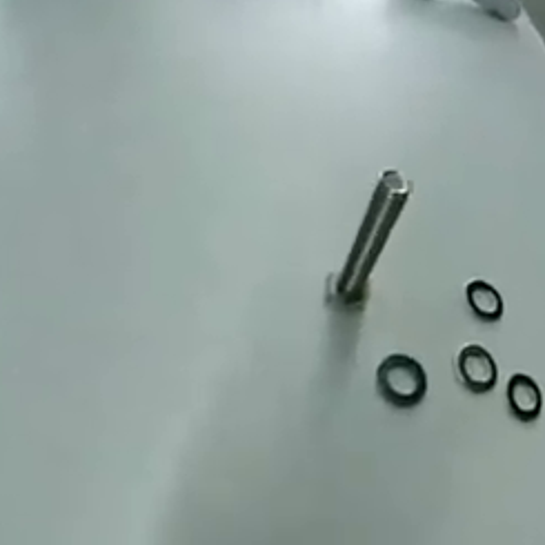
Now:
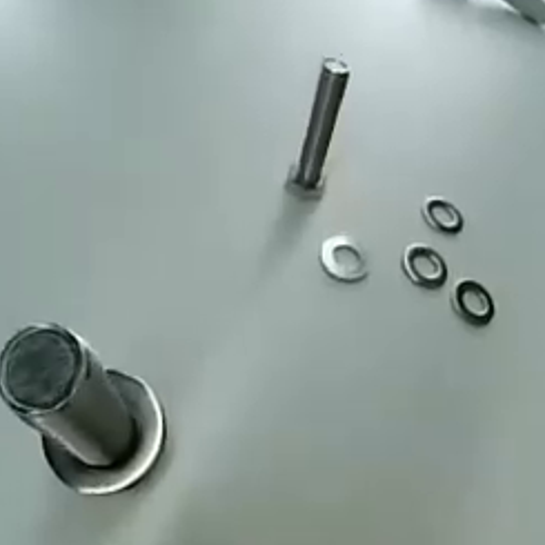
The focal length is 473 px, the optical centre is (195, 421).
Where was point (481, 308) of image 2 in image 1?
[530, 402]
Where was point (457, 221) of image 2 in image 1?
[496, 304]
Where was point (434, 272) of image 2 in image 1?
[486, 373]
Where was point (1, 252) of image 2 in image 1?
[28, 417]
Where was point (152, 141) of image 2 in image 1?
[169, 253]
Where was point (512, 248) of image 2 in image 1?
out of view
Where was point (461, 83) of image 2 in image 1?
[464, 118]
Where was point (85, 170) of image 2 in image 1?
[101, 300]
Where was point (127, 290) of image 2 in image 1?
[186, 454]
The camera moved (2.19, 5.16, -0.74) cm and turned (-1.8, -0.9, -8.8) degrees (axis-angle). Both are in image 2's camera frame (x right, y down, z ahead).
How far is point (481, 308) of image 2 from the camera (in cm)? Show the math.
Match in image 1: (530, 402)
Lens distortion: too large to triangulate
Estimated depth ≈ 15.8 cm
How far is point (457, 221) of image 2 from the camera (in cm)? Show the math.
Match in image 1: (496, 304)
Lens distortion: too large to triangulate
Estimated depth ≈ 16.9 cm
